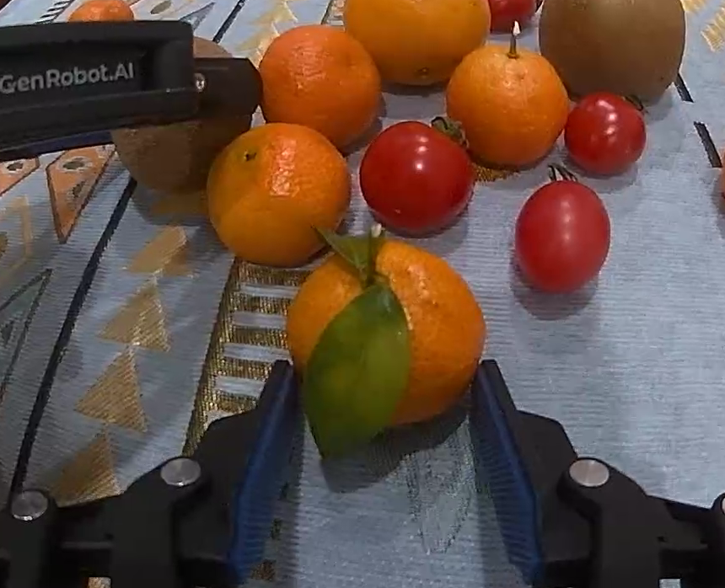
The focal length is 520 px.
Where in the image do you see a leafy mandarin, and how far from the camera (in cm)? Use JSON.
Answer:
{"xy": [389, 339], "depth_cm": 10.1}

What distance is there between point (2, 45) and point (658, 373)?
168mm

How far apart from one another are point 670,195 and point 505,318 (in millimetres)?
79

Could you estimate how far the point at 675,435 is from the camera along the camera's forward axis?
0.377 ft

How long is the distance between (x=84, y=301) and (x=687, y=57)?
11.06 inches

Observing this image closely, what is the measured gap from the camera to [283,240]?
5.60 inches

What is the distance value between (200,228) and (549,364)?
0.399 feet

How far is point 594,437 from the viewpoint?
4.71 inches

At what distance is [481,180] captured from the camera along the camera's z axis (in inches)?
6.66

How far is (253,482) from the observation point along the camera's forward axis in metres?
0.08

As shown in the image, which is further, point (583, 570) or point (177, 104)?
point (177, 104)

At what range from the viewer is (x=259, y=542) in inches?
3.10

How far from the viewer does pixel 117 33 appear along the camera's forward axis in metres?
0.08

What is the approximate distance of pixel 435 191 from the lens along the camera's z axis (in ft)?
0.46

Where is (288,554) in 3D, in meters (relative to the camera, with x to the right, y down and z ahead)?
(-0.018, 0.064, 0.115)

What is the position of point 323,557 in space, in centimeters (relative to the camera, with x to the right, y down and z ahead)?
(-1.0, 6.4, 11.4)

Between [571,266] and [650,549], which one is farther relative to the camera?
[571,266]

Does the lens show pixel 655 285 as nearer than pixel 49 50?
No
